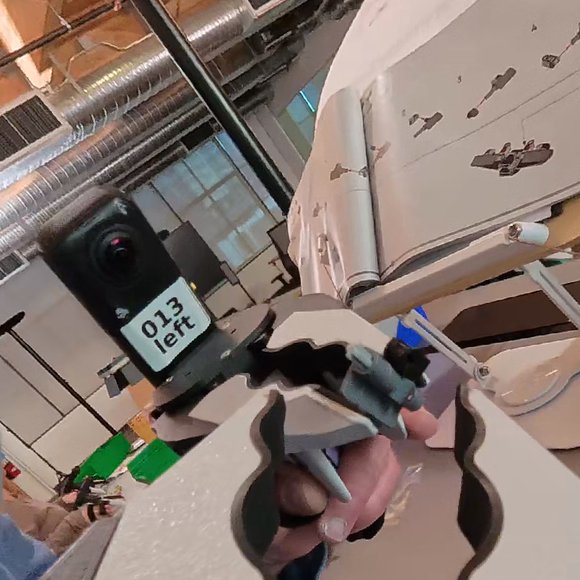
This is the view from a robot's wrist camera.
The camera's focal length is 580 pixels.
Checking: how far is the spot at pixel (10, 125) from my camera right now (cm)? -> That's 491.5 centimeters.
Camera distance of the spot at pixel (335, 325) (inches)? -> Depth: 8.7 inches.
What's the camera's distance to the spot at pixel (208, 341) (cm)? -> Its depth is about 30.8 centimeters.
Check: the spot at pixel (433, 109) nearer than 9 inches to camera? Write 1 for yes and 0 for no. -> 0
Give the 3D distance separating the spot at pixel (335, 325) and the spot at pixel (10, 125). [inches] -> About 203.8 inches.
